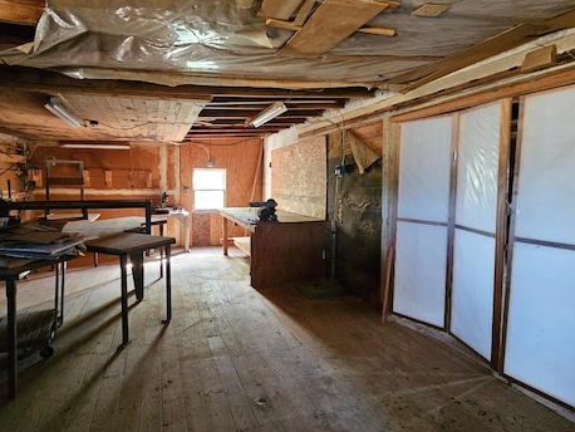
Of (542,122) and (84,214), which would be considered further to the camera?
(84,214)

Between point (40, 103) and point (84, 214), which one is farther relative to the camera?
point (84, 214)

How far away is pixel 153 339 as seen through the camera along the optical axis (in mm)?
2854

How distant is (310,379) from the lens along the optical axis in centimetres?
240

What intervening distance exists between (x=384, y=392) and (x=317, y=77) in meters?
2.31

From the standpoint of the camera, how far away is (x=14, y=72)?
2300 millimetres

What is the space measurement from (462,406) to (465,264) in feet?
3.63

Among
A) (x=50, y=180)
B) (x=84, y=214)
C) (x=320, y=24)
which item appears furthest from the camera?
(x=50, y=180)

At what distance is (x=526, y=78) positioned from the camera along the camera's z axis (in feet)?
7.46

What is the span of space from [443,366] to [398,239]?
3.94 ft

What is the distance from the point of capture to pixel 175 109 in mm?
3533

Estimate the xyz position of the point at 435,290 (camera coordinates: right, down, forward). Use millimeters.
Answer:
(1320, 673, 3184)

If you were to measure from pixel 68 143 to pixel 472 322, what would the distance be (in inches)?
267

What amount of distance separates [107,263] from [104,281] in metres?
1.39

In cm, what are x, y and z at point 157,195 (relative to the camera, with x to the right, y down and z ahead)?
(-272, -43, 673)

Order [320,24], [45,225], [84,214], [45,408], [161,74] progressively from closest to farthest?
[320,24], [45,408], [161,74], [45,225], [84,214]

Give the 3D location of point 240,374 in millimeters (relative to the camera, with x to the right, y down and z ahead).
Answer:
(-349, 1132, 2408)

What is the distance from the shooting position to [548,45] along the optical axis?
6.83 ft

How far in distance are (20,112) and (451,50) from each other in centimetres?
415

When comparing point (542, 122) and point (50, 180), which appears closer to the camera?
point (542, 122)

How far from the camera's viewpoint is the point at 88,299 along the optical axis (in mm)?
3771

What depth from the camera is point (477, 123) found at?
2698mm

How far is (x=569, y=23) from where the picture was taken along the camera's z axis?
1.87 m
